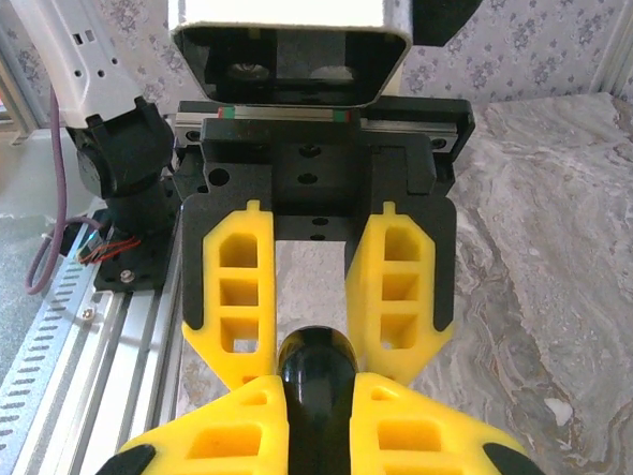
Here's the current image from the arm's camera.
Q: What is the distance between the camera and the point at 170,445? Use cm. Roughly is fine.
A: 6 centimetres
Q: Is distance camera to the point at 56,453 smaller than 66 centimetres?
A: Yes
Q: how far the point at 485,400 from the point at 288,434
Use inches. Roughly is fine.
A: 12 inches
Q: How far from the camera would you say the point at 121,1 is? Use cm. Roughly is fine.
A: 59 centimetres
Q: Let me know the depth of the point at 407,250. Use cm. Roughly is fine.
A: 13 centimetres
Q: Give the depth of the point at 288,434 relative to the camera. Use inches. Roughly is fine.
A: 3 inches
